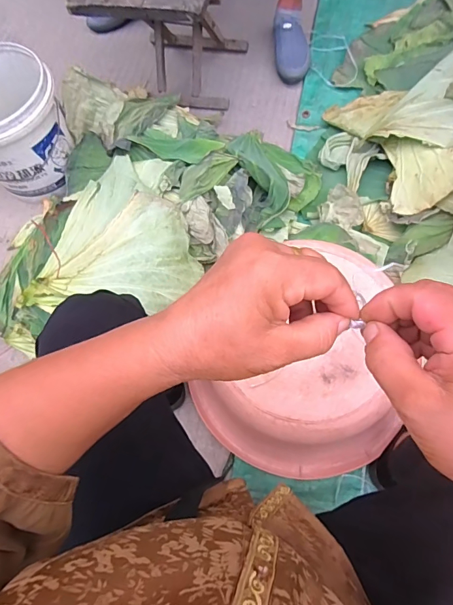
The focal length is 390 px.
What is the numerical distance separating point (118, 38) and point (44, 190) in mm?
622

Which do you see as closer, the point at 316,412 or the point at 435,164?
the point at 316,412

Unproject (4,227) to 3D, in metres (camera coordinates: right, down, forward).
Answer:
(-0.572, -0.193, 1.028)

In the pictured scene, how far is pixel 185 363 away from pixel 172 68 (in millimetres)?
1248

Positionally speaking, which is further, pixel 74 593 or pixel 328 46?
pixel 328 46

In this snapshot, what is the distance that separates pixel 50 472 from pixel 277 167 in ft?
2.87

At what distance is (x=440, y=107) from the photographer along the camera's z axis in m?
0.88

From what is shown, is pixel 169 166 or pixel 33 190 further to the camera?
pixel 33 190

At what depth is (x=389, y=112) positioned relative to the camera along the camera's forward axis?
94.4 centimetres

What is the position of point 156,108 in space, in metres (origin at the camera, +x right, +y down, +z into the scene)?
(-0.178, -0.498, 1.013)

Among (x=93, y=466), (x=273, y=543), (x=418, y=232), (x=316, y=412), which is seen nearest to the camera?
(x=273, y=543)

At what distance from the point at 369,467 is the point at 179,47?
124.6 cm

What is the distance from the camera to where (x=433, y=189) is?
838 millimetres

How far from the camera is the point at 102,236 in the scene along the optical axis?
0.88 m

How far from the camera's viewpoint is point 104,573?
211mm

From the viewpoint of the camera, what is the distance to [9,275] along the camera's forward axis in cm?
96.0

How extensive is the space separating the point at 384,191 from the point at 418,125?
0.15m

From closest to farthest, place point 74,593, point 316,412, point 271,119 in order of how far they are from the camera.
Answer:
point 74,593
point 316,412
point 271,119

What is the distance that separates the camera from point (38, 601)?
7.31 inches

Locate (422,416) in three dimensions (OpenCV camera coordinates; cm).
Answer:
(9.4, 5.4, 18.3)

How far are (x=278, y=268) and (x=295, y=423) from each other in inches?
18.84

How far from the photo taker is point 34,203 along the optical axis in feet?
3.43

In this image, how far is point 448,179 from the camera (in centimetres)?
82.1
